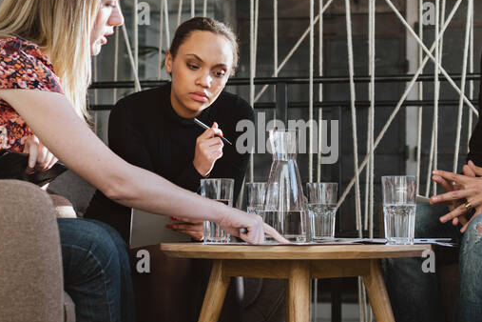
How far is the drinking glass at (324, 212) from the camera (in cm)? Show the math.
Opposite edges: (322, 182), (321, 242)
True size ≈ 12.6 cm
Apparent size = √((322 − 321)² + (242 − 182)²) = 60 px
Focal length ≈ 990 px
Distance from the camera = focal length × true size ÷ apparent size = 990 × 12.6 ÷ 60 = 207.9 cm
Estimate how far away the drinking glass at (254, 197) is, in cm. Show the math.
Opposite edges: (263, 182), (260, 218)
True size ≈ 7.3 cm
Apparent size = √((263 − 260)² + (218 − 182)²) = 36 px
Distance from the camera = focal length × true size ÷ apparent size = 990 × 7.3 ÷ 36 = 200.8 cm
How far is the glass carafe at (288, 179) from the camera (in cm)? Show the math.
Opposite edges: (286, 130), (288, 241)
True size ≈ 22.5 cm
Apparent size = √((288 − 286)² + (241 − 130)²) = 111 px
Distance from the camera = focal length × true size ÷ apparent size = 990 × 22.5 ÷ 111 = 200.7 cm
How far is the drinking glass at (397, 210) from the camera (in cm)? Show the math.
Opposite edges: (399, 175), (399, 243)
True size ≈ 13.7 cm
Apparent size = 243 − 175 = 68 px
Distance from the camera = focal length × true size ÷ apparent size = 990 × 13.7 ÷ 68 = 199.5 cm
